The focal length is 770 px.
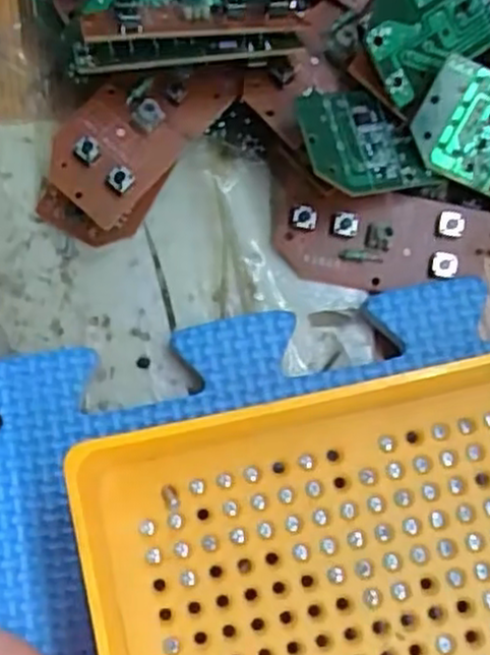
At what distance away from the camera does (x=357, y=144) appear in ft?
0.700

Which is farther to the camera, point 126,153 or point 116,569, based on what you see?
point 126,153

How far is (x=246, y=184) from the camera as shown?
0.233 metres

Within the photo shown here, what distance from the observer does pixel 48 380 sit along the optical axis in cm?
20.7

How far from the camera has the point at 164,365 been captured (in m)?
0.218

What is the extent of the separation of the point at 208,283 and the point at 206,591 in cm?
8.6

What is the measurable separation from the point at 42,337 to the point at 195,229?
55mm

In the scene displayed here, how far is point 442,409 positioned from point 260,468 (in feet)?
0.162

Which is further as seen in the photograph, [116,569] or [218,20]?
[218,20]

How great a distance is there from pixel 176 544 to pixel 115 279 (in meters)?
0.079

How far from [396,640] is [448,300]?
9.1 centimetres

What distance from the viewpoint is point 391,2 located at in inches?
8.28

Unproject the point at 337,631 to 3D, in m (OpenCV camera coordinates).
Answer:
(0.022, 0.073, 0.183)

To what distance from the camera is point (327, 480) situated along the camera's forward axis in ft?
0.633

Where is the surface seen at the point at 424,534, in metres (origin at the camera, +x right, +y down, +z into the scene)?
(0.044, 0.051, 0.191)

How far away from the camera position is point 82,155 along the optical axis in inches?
8.28

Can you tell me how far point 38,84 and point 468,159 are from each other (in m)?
0.132

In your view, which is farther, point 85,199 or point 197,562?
point 85,199

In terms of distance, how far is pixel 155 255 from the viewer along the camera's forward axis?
0.740 feet

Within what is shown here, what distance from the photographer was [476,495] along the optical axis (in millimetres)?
194

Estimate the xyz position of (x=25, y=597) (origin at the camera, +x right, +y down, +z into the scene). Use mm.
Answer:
(-56, 69, 191)
